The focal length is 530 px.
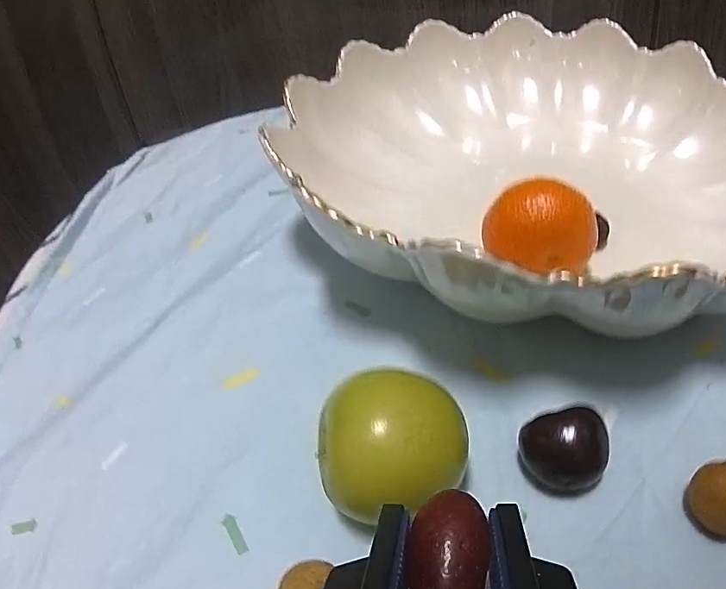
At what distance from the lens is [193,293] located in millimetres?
261

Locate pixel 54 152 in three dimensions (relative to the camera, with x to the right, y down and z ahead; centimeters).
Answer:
(-39.8, -19.6, 58.5)

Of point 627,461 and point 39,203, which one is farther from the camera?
point 39,203

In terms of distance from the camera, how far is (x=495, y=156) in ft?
1.03

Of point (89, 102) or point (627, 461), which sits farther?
point (89, 102)

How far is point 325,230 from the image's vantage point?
0.19 meters

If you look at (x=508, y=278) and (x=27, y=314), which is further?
(x=27, y=314)

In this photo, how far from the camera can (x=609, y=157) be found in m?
0.30

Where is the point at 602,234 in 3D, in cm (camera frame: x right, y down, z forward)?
(11.1, -3.1, 23.2)

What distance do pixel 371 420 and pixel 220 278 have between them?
5.91 inches

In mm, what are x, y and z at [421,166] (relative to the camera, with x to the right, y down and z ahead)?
(33, -77, 308)

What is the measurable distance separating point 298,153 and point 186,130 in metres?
0.41

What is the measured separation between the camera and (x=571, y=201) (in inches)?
7.80

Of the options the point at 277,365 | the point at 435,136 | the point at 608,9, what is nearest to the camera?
the point at 277,365

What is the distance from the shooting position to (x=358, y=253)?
196 millimetres

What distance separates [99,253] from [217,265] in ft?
0.32

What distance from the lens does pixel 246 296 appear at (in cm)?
25.2

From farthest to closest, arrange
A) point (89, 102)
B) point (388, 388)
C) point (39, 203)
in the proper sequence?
point (39, 203), point (89, 102), point (388, 388)

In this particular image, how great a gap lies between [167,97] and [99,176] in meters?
0.15

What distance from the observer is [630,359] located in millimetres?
191

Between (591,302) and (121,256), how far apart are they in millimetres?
264

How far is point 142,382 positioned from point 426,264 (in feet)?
0.46

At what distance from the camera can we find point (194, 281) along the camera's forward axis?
26.8 cm
